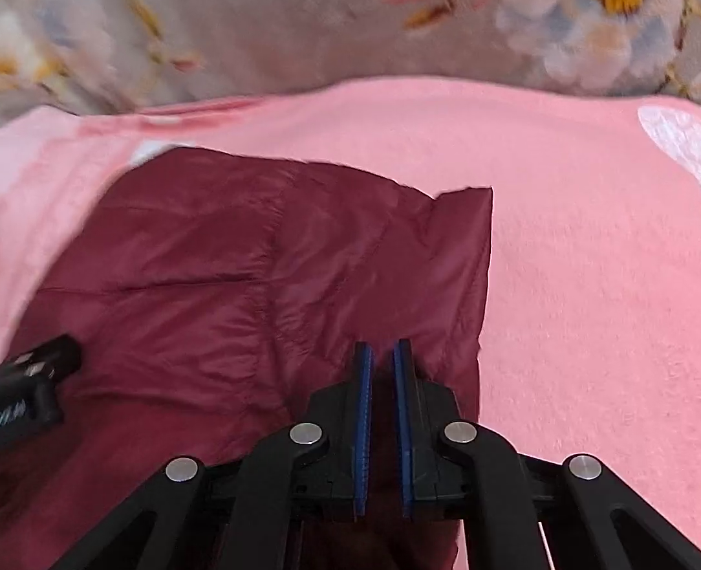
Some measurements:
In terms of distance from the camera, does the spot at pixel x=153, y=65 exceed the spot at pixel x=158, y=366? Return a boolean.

true

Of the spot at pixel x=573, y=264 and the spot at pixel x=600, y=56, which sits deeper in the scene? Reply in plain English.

The spot at pixel x=600, y=56 is the farther one.

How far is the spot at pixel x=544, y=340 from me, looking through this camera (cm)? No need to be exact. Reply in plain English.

Approximately 21 cm.

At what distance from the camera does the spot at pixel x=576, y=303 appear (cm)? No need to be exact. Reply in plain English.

It's roughly 22 cm from the lens.

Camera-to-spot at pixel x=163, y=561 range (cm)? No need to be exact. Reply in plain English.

The depth is 4 cm.

